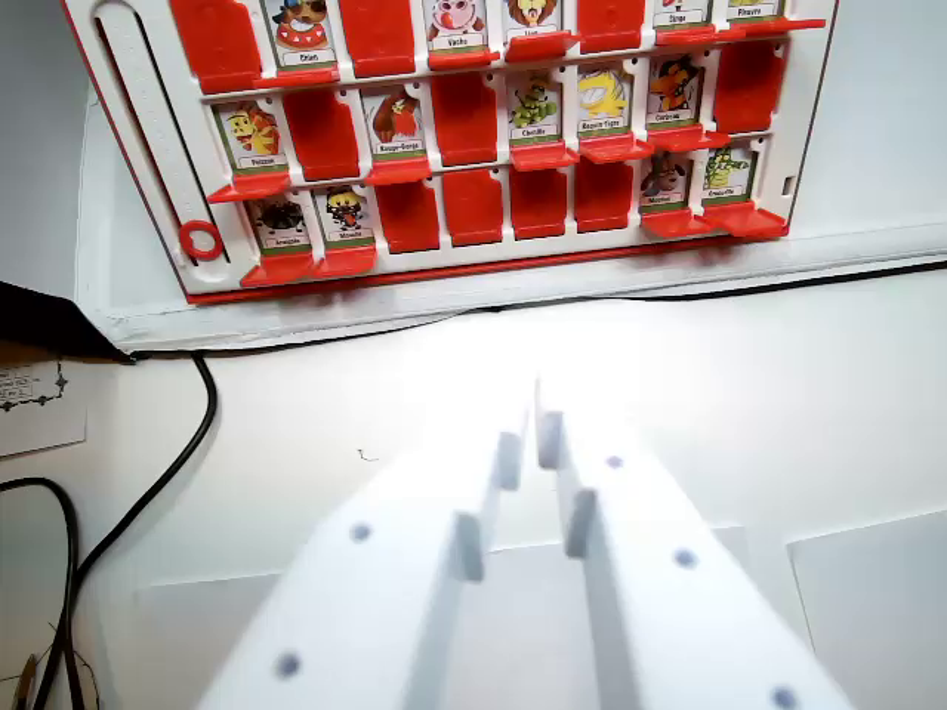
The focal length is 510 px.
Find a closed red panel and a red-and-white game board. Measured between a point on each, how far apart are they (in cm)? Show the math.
Closed red panel: at (747, 86), depth ≈ 23.2 cm
Red-and-white game board: at (444, 262), depth ≈ 26.4 cm
Gap in the image plane ≈ 15.7 cm
Depth gap = 26.4 − 23.2 = 3.2 cm
Straight-line distance = √(gap in the image plane² + depth gap²) = √(15.7² + 3.2²) = 16.0 cm
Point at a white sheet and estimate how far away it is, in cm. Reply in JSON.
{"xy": [881, 607], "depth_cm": 24.3}
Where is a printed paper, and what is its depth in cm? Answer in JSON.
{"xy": [37, 403], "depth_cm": 26.9}
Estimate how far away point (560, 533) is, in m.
0.26
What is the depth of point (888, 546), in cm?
25.1
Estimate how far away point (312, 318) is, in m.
0.27
